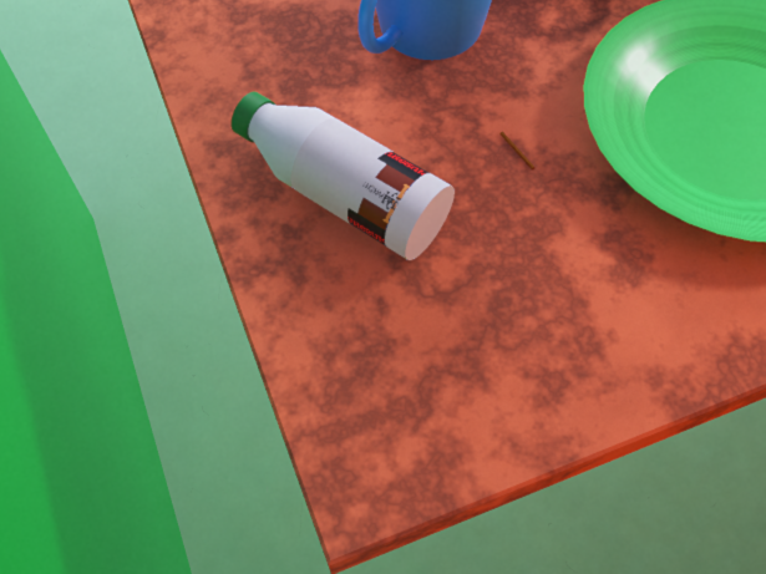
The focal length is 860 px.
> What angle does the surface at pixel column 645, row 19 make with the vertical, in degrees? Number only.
61
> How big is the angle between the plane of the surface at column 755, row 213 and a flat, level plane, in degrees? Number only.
25
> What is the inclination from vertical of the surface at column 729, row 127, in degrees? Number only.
90
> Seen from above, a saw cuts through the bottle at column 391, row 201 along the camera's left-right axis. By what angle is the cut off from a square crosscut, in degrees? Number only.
53
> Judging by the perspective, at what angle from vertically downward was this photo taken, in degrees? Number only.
29
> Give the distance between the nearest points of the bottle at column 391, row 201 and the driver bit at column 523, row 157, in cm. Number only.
6.8
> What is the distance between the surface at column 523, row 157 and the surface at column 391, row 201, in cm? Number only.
11.8
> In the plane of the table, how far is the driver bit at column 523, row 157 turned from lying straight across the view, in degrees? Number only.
58
